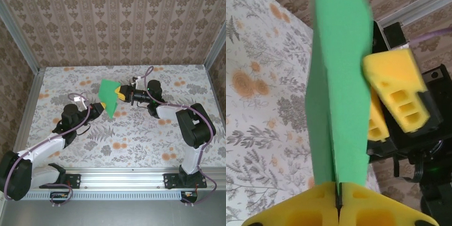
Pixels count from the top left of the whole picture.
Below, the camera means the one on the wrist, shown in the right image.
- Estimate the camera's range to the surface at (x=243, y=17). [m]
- 0.436 meters.
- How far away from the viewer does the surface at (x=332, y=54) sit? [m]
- 0.122 meters.
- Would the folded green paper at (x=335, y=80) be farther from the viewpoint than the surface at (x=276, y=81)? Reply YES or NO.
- NO.
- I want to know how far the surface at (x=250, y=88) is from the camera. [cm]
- 38.6 centimeters.
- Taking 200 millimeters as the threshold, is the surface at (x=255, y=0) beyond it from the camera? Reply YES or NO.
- YES.
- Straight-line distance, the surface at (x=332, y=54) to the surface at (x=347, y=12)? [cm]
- 2.9 centimeters.
